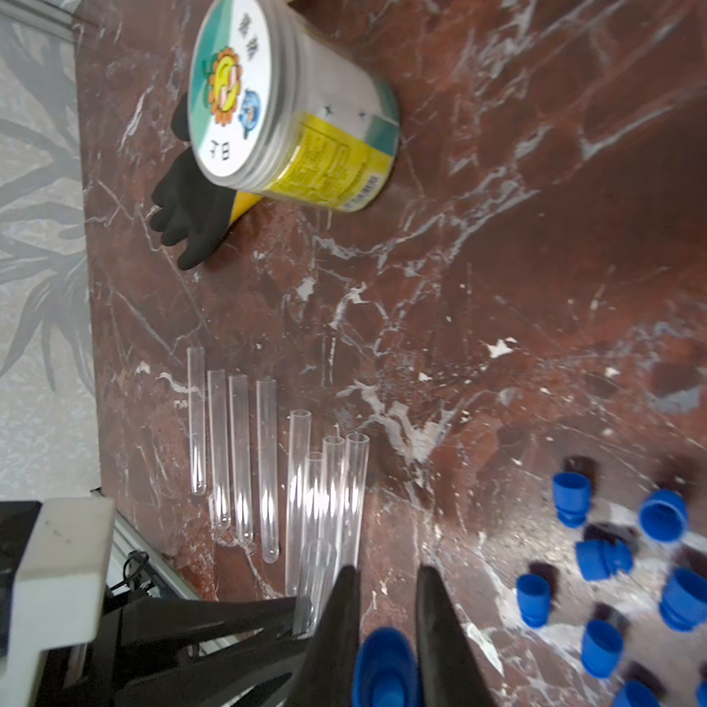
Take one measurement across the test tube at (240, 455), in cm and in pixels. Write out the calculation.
Physical size: about 15.5 cm
Edge pixels: (238, 375), (244, 544)
Size in the image = sqrt((244 - 238)^2 + (544 - 375)^2) = 169 px
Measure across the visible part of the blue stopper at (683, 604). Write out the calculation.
Physical size: about 2.3 cm
Edge pixels: (669, 627), (702, 578)
Size in the image = sqrt((702 - 669)^2 + (627 - 578)^2) = 59 px
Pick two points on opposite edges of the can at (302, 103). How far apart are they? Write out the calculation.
Physical size: about 11.3 cm
Edge pixels: (189, 82), (398, 122)
Size in the image = sqrt((398 - 189)^2 + (122 - 82)^2) = 213 px
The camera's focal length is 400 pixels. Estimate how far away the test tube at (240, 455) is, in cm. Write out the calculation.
Depth = focal length * physical size / size in the image = 400 * 15.5 / 169 = 36.7 cm
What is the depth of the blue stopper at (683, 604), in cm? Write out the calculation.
Depth = focal length * physical size / size in the image = 400 * 2.3 / 59 = 15.6 cm
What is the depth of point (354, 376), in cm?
27.4
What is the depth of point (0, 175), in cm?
59.2
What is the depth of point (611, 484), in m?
0.178
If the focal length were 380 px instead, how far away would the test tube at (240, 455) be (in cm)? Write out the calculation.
Depth = focal length * physical size / size in the image = 380 * 15.5 / 169 = 34.9 cm
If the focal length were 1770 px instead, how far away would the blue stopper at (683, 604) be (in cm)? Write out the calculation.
Depth = focal length * physical size / size in the image = 1770 * 2.3 / 59 = 69.0 cm
